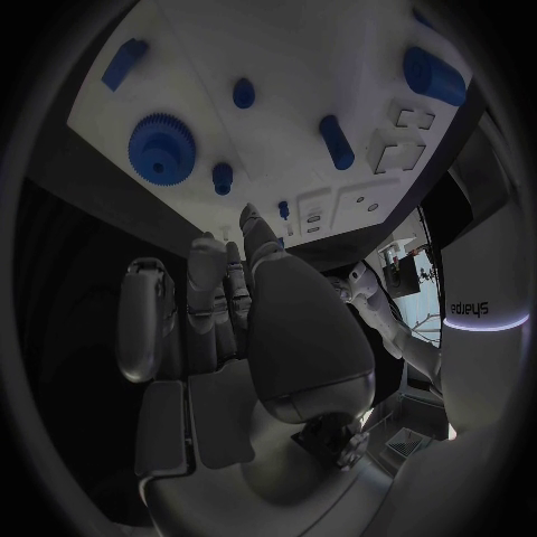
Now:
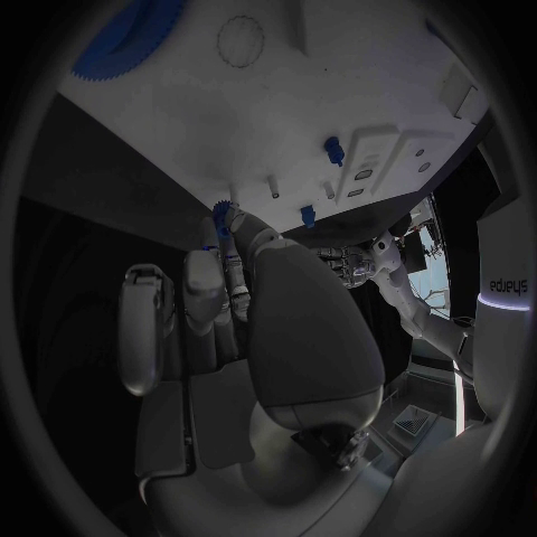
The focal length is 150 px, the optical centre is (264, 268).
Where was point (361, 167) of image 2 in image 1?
[309, 215]
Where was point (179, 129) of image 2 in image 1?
[196, 201]
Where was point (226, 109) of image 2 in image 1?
[219, 195]
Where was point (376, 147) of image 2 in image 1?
[316, 203]
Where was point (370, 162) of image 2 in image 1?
[315, 212]
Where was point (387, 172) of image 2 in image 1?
[335, 215]
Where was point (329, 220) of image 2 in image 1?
[301, 248]
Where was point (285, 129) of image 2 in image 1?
[251, 201]
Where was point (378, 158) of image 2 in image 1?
[322, 208]
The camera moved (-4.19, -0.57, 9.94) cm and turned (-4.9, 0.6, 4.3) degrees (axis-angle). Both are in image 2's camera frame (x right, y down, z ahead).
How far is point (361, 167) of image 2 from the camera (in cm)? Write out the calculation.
Match in image 1: (309, 215)
Lens distortion: too large to triangulate
Estimated depth ≈ 13.3 cm
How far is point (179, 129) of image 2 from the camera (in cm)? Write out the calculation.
Match in image 1: (196, 201)
Lens distortion: too large to triangulate
Estimated depth ≈ 7.2 cm
